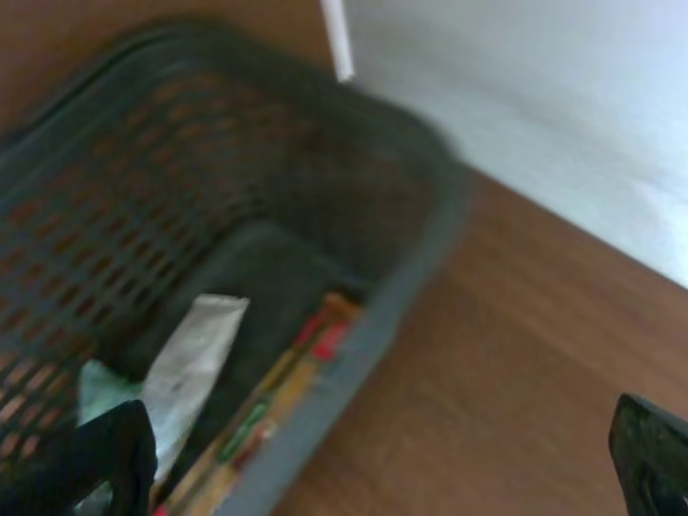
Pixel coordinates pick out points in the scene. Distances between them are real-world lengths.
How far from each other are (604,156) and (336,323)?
33.2 cm

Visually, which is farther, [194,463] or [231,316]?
[231,316]

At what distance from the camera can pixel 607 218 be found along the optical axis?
1.718 feet

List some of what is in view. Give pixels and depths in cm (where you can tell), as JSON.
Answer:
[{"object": "flat yellow-and-red box", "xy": [290, 387]}, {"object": "pale crumpled wrapper", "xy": [191, 357], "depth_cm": 48.8}, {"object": "dark grey plastic mesh basket", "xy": [96, 215]}]

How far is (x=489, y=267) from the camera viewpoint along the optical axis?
1.831 feet

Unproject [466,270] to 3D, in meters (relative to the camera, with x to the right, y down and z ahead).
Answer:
(0.151, 0.015, 0.560)

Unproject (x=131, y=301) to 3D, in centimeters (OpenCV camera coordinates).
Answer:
(-21.9, 4.5, 50.1)

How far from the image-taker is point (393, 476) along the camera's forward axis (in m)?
0.469

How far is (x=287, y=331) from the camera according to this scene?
0.514 metres

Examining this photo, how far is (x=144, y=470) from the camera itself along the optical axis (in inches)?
3.87

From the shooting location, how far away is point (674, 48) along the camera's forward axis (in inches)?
13.61

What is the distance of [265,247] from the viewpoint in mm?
569

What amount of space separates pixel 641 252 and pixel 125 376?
60.3 centimetres

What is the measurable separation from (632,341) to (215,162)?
49.2 centimetres

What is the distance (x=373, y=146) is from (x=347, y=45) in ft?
1.207

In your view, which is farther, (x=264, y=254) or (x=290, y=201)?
(x=264, y=254)

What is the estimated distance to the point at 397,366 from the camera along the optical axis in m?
0.519

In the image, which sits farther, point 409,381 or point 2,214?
point 409,381
